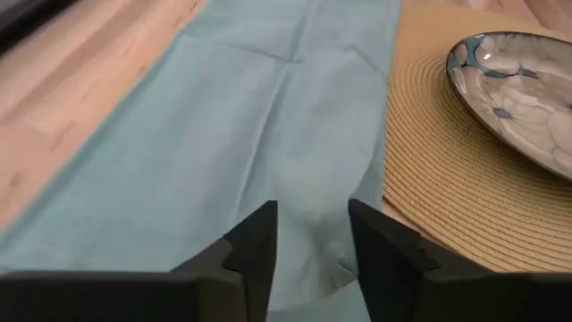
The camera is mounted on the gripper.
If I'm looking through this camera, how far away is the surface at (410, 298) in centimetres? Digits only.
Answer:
6.4
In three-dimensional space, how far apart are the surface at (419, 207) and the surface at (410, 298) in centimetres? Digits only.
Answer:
15.6
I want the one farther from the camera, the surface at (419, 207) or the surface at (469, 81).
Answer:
surface at (469, 81)
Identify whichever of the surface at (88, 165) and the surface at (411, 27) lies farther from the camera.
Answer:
surface at (411, 27)
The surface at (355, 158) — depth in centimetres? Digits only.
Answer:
22.8
